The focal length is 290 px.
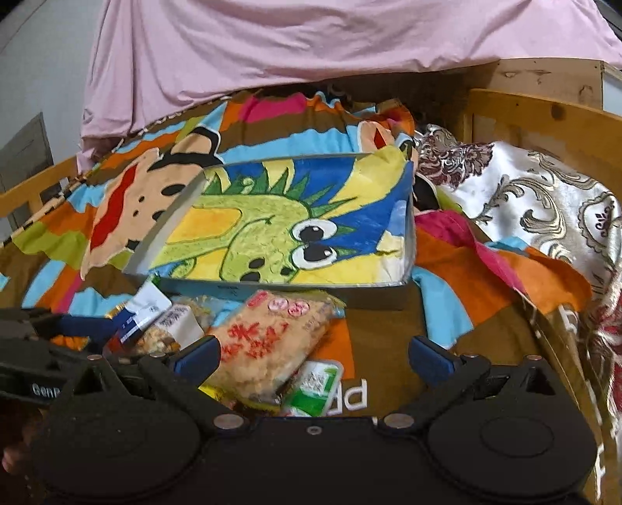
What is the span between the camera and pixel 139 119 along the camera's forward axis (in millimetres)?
687

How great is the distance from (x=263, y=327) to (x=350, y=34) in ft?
1.873

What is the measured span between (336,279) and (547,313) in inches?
7.62

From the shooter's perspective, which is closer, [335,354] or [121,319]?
[335,354]

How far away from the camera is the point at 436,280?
229mm

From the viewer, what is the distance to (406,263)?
253mm

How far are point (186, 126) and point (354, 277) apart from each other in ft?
1.703

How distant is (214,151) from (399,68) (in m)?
0.399

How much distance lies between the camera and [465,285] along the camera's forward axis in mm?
196

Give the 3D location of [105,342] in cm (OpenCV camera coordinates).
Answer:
(-18.7, 6.7, 20.3)

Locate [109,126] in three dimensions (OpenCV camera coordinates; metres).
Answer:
(-0.624, -0.432, 0.641)

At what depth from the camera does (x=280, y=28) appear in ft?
1.573

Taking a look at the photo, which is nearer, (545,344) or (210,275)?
(545,344)

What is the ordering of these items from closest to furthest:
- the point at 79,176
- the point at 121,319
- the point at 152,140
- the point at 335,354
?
the point at 335,354 < the point at 121,319 < the point at 152,140 < the point at 79,176

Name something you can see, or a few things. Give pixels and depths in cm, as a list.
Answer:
- rice cracker pack (268, 342): 18.1 cm

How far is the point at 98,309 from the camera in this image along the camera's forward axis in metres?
0.294

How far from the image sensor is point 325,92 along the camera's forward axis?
556 millimetres

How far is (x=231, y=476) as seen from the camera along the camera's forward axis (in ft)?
0.130
